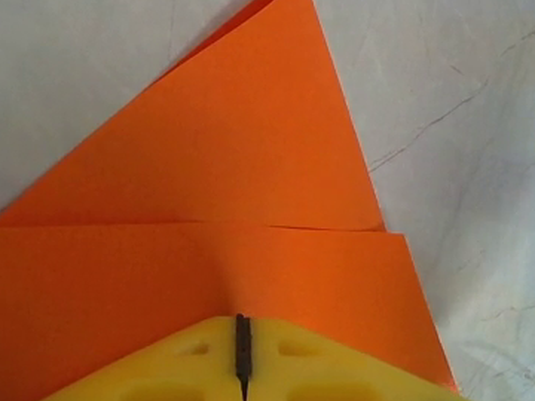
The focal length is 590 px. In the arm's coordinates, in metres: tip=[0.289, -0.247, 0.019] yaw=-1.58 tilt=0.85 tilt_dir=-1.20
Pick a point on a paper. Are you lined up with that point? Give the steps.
Paper: at (220, 199)
Going straight down, the gripper lands at: (228, 343)
Offset right in the image ≈ -0.002 m
Offset up in the image ≈ 0.025 m
Image right, in the arm's axes = (cos(yaw), sin(yaw)) = (cos(-1.58), sin(-1.58)) = (-0.009, -1.000)
Image up, in the arm's axes = (-sin(yaw), cos(yaw)) = (1.000, -0.009)
Move = offset right * image right + offset up * image up = -0.002 * (-0.009, -1.000) + 0.025 * (1.000, -0.009) = (0.025, 0.002) m
Target = tip + move = (0.289, -0.247) + (0.025, 0.002) = (0.314, -0.245) m
Distance to move = sqrt(0.025^2 + 0.002^2) = 0.025 m
Lined up (within 0.02 m)? 0.025 >= 0.02, so no
